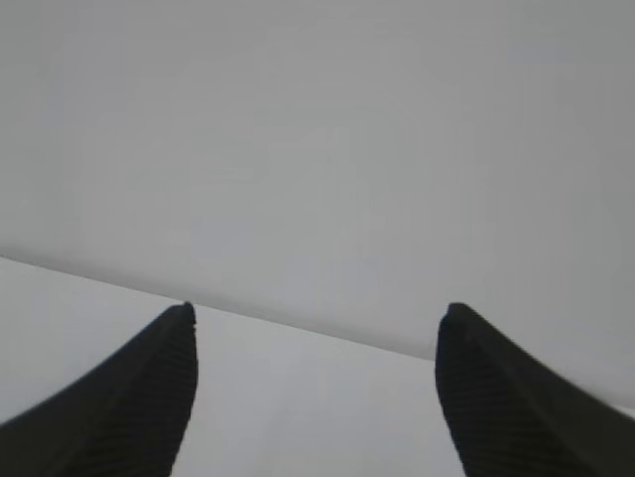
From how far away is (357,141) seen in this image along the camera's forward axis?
14.33 inches

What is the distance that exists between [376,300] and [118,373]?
0.365 metres

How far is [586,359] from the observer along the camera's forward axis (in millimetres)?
416

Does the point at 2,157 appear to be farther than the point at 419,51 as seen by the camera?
Yes

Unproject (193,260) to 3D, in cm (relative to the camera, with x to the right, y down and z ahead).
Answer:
(-11.9, 3.8, 46.2)

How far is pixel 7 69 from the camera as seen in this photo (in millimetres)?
404

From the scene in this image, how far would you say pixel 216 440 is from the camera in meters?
0.346

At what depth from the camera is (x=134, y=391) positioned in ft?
0.271

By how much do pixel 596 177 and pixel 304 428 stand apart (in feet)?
0.898

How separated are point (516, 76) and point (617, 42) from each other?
0.188 feet

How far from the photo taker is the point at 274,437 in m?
0.352

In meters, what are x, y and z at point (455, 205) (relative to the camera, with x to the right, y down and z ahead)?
(0.104, -0.012, 0.373)

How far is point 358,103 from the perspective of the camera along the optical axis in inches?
13.71

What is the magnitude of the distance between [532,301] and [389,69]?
0.731 feet

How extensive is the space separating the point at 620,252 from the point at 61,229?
49.0 cm

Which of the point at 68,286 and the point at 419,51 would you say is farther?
the point at 68,286

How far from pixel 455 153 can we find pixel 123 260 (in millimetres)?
332

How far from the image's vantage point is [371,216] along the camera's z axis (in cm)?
39.4

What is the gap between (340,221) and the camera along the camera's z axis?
403 millimetres

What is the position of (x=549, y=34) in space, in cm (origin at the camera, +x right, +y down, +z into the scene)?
(13.9, -11.3, 29.7)
